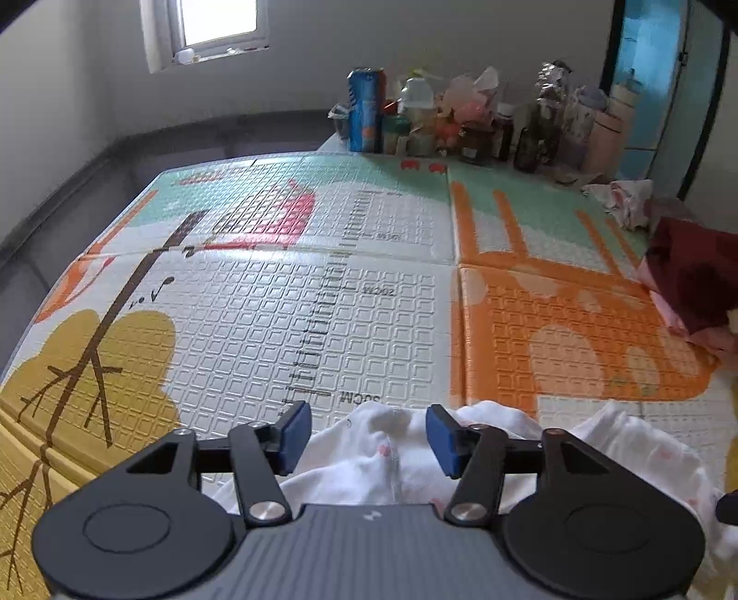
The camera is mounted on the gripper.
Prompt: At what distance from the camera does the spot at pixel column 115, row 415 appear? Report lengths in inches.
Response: 9.0 inches.

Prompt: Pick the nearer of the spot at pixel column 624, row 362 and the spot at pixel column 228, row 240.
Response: The spot at pixel column 624, row 362.

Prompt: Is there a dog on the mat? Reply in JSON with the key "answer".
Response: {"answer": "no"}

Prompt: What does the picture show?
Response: A gripper is over a white cloth on a colourful printed mat, with a cluster of bottles and containers at the back of the room.

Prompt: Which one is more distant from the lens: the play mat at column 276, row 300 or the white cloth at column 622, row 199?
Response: The white cloth.

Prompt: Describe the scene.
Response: A foam mat printed with colourful cartoon pictures and a height scale covers most of the view, with a white cloth lying on it in front of a dark gripper. Behind the mat, a blue can, bottles, jars and other items are crowded together near a pale wall. There is a small bright window at the upper left, and dark red and pink fabric lies at the right.

